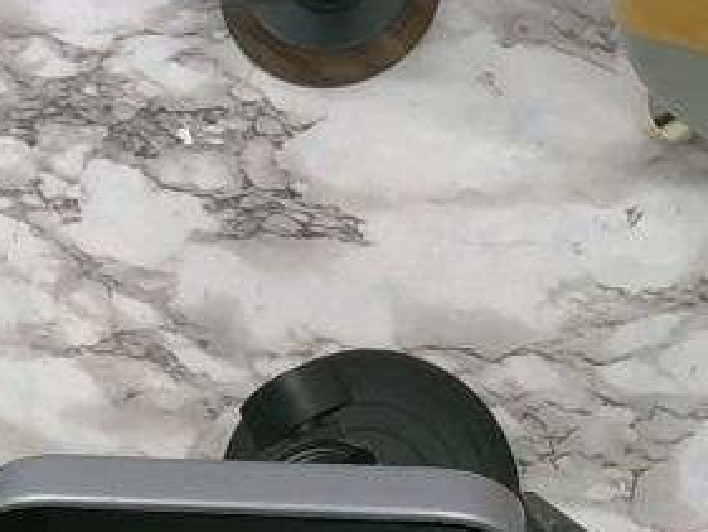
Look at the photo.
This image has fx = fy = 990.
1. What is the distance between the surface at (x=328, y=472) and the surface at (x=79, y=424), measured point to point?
approximately 29.7 cm
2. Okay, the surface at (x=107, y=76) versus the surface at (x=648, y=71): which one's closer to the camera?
the surface at (x=648, y=71)
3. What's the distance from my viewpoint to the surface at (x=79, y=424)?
approximately 39.1 cm
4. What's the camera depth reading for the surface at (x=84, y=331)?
approximately 40.3 cm
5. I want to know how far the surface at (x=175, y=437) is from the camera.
approximately 38.7 cm
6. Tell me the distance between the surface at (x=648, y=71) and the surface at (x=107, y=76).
approximately 22.6 cm
